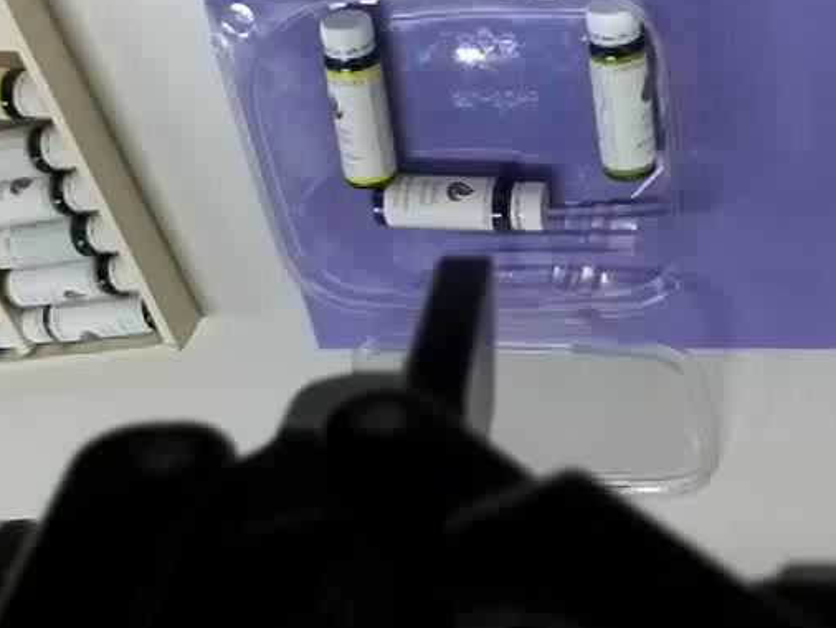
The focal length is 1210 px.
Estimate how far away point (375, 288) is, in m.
0.605
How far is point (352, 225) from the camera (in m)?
0.586
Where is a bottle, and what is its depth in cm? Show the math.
Position in the image: (346, 25)
Edges: (343, 7), (373, 188)
Span in the image = √((373 - 343)² + (188 - 7)²) = 183 px
Physical span ≈ 8.3 cm
Distance = focal length · physical span / span in the image = 1210 · 8.3 / 183 = 54.9 cm
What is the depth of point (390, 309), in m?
0.611
